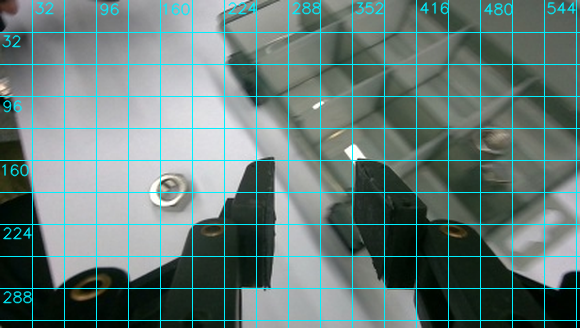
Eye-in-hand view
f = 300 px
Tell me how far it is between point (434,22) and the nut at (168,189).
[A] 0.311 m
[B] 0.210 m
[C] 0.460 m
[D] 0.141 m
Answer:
[B] 0.210 m
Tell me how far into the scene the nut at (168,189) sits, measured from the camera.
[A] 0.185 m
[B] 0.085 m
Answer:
[A] 0.185 m
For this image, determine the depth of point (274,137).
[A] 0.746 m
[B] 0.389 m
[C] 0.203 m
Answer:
[C] 0.203 m
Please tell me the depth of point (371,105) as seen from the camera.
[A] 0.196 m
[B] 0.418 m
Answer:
[A] 0.196 m
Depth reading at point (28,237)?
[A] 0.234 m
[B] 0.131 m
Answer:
[A] 0.234 m
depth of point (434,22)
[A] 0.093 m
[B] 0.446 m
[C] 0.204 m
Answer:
[C] 0.204 m
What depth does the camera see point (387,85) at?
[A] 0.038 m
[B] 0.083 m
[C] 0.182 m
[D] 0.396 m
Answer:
[C] 0.182 m
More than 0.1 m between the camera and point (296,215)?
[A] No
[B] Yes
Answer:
[B] Yes
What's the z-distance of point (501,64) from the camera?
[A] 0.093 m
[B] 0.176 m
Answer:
[B] 0.176 m
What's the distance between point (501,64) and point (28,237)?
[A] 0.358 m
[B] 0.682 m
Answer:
[A] 0.358 m
